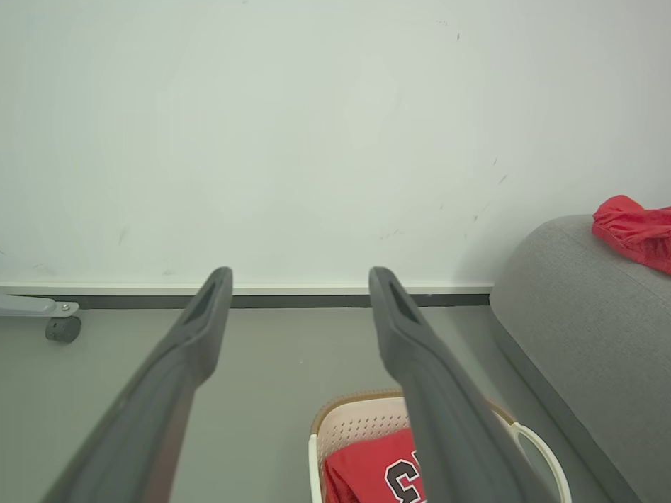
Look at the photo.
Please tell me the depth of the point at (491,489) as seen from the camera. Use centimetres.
about 6 centimetres
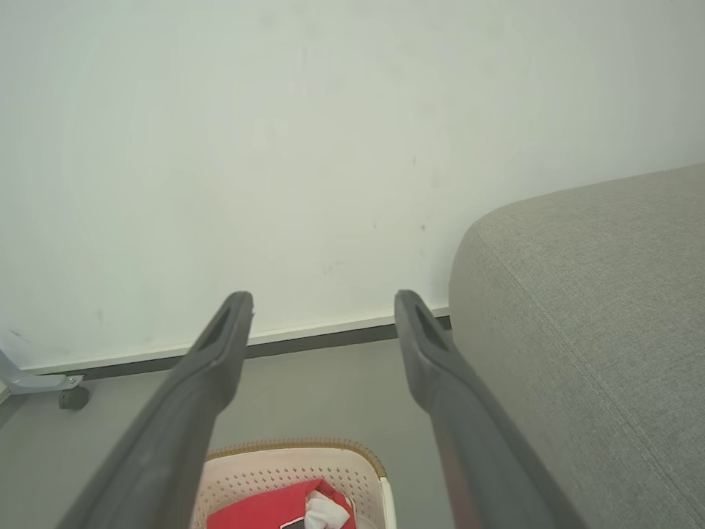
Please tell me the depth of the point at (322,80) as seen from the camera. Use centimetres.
about 58 centimetres
